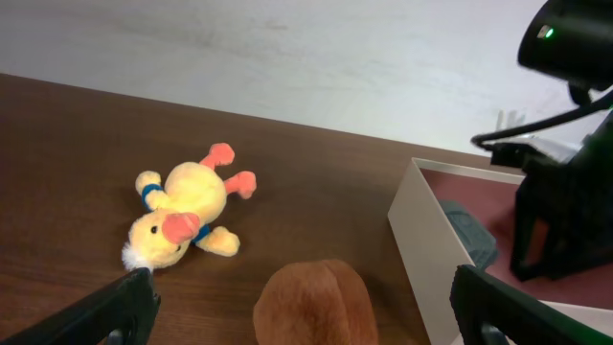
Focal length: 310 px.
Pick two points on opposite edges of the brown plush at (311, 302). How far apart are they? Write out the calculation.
True span ~ 7.7 cm
Edge pixels: (258, 302), (370, 302)
Span in pixels = 370 - 258 = 112 px
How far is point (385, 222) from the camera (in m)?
0.408
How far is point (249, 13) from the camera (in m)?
0.524
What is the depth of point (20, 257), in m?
0.265
